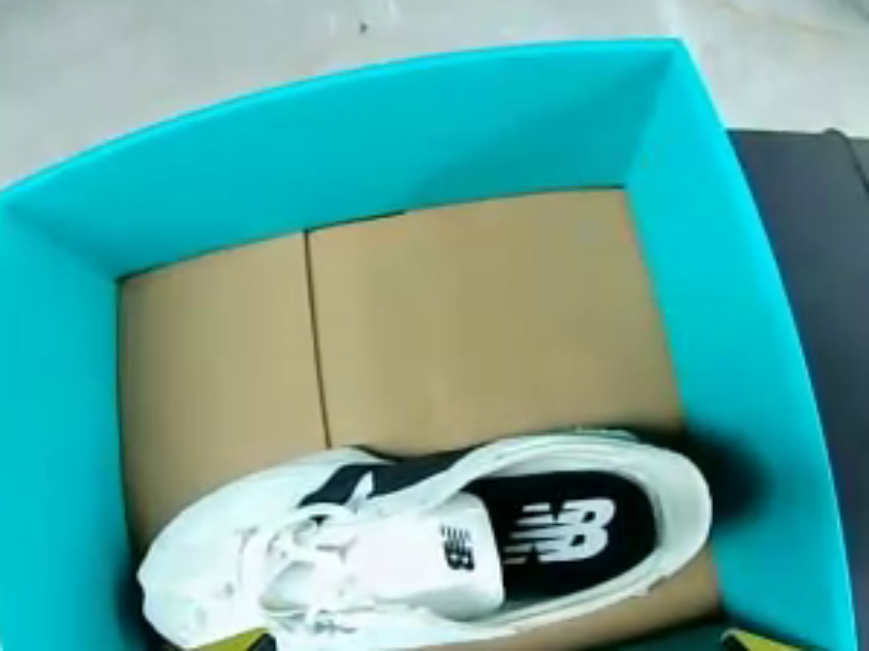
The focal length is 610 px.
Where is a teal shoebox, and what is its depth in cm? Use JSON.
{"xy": [504, 123], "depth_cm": 29.5}
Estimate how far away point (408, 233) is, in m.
0.367
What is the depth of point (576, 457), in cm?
26.3
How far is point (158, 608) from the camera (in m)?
0.274
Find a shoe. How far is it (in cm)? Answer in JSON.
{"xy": [344, 553], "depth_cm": 25.7}
